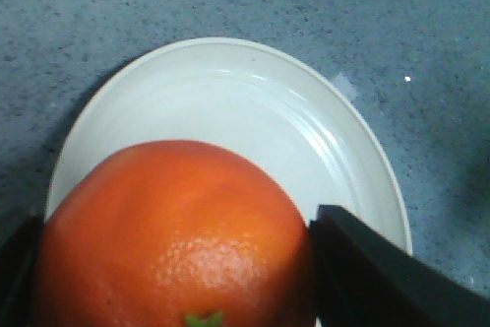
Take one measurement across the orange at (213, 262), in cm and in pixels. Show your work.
Physical size ≈ 5.8 cm
Edges: (36, 262), (312, 262)
Size in the image = 312 − 36 = 276 px
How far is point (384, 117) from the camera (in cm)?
33.1
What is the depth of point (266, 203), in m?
0.10
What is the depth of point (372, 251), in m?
0.09
